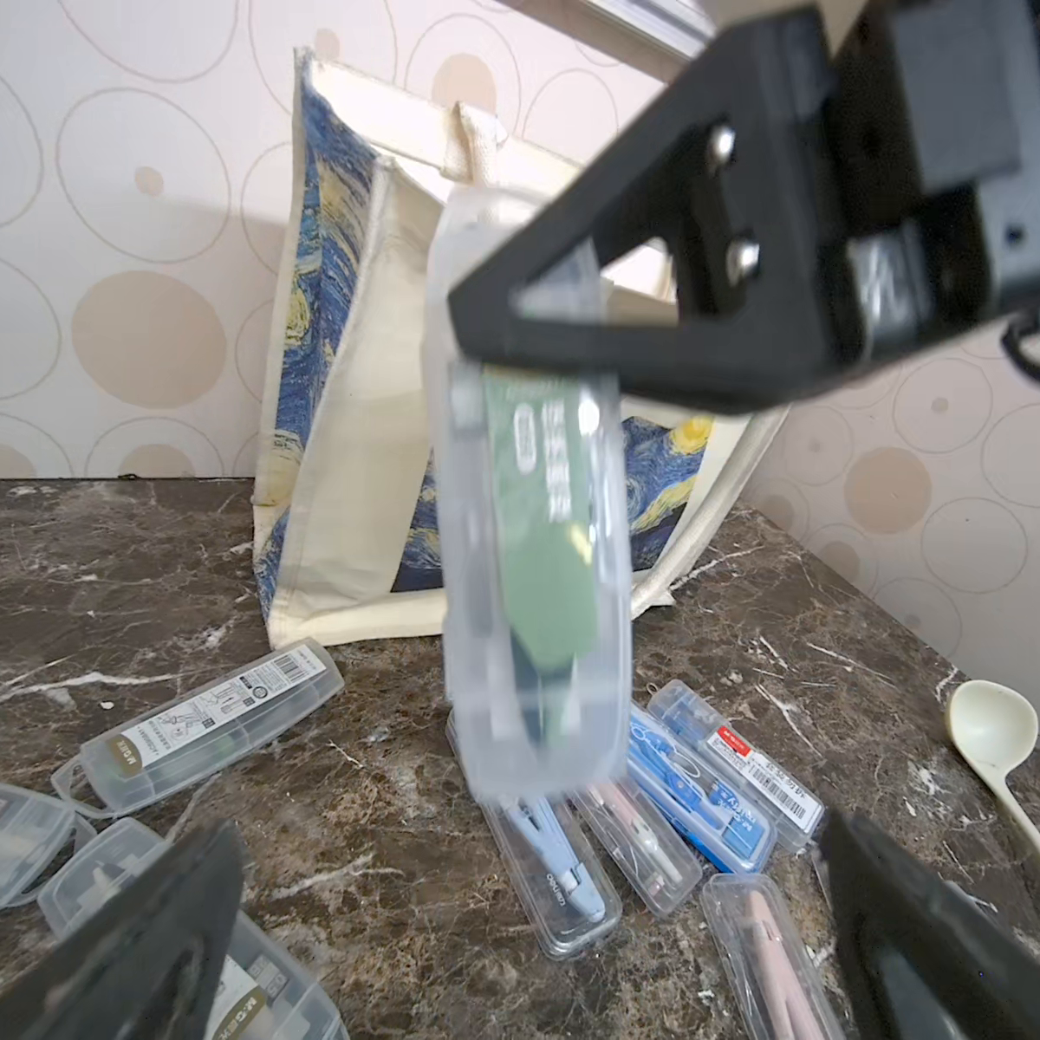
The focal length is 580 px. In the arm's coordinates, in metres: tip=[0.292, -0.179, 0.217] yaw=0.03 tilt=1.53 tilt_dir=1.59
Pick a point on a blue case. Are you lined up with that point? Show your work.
Blue case: at (707, 810)
Where the gripper would land, going straight down: below the picture
Error right in the picture ≈ 0.171 m
Error up in the picture ≈ 0.173 m
Picture right, in the arm's axes = (cos(yaw), sin(yaw)) = (cos(0.03), sin(0.03)) = (1.000, 0.030)
Picture up, in the arm's axes = (-sin(yaw), cos(yaw)) = (-0.030, 1.000)
Move = error right × picture right + error up × picture up = 0.171 × (1.000, 0.030) + 0.173 × (-0.030, 1.000) = (0.166, 0.178) m
Target = tip + move = (0.292, -0.179) + (0.166, 0.178) = (0.458, -0.001) m
Length of the move = √(0.166² + 0.178²) = 0.243 m
Lined up (within 0.02 m)? 0.243 ≥ 0.02, so no
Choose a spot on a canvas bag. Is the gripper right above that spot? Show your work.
Canvas bag: at (338, 413)
Where the gripper would land, going straight down: below the picture
Error right in the picture ≈ -0.087 m
Error up in the picture ≈ 0.210 m
Picture right, in the arm's axes = (cos(yaw), sin(yaw)) = (cos(0.03), sin(0.03)) = (1.000, 0.030)
Picture up, in the arm's axes = (-sin(yaw), cos(yaw)) = (-0.030, 1.000)
Move = error right × picture right + error up × picture up = -0.087 × (1.000, 0.030) + 0.210 × (-0.030, 1.000) = (-0.093, 0.207) m
Target = tip + move = (0.292, -0.179) + (-0.093, 0.207) = (0.199, 0.028) m
Length of the move = √((-0.093)² + 0.207²) = 0.227 m
Lined up (within 0.02 m)? 0.227 ≥ 0.02, so no
